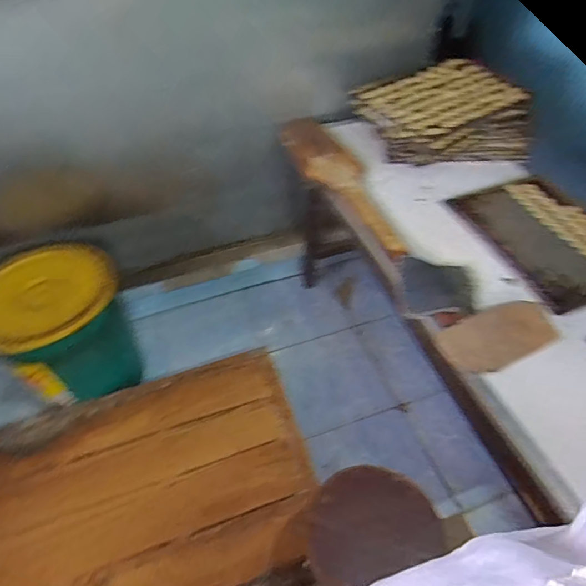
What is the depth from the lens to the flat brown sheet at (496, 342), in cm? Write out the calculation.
Edges: (448, 361), (547, 311)
Physical span across the line of sight: about 23.6 cm
Span in pixels = sqrt((547 - 448)^2 + (361 - 311)^2) = 111 px
Focal length: about 440 px
Distance from the camera = focal length * physical span / span in pixels = 440 * 23.6 / 111 = 93.5 cm
